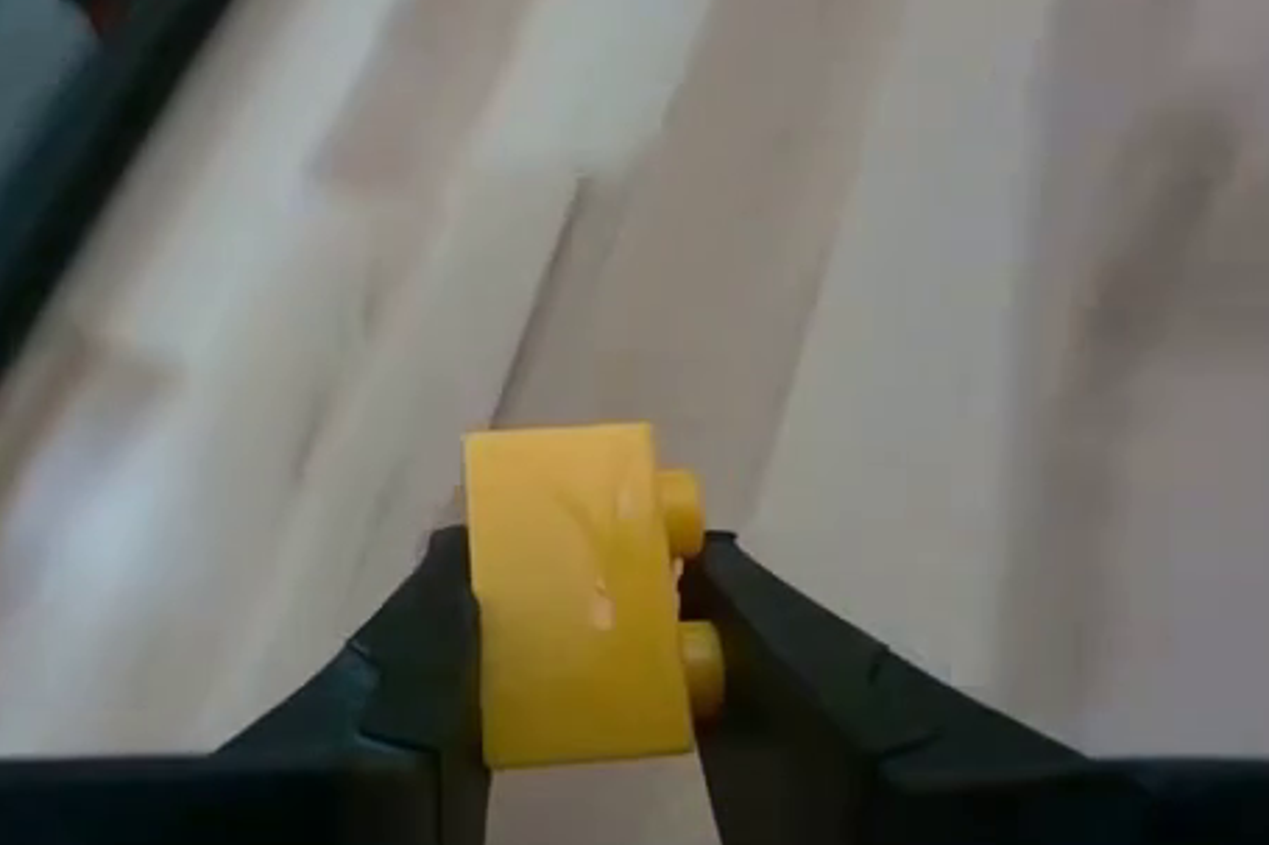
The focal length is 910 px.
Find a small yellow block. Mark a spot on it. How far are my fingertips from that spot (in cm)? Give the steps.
Where the fingertips would meet: pixel (596, 573), depth ≈ 11.0 cm
Small yellow block: pixel (573, 598), depth ≈ 8.9 cm
Ahead = object depth − fingertip depth = 8.9 − 11.0 = -2.1 cm
Right of the fingertips ≈ -0.4 cm
Down from the fingertips ≈ -0.1 cm
Straight-line distance = √(ahead² + right² + down²) = √((-2.1)² + (-0.4)² + (-0.1)²) = 2.1 cm
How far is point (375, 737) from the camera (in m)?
0.06
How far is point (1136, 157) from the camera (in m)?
0.17
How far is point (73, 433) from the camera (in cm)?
21.3
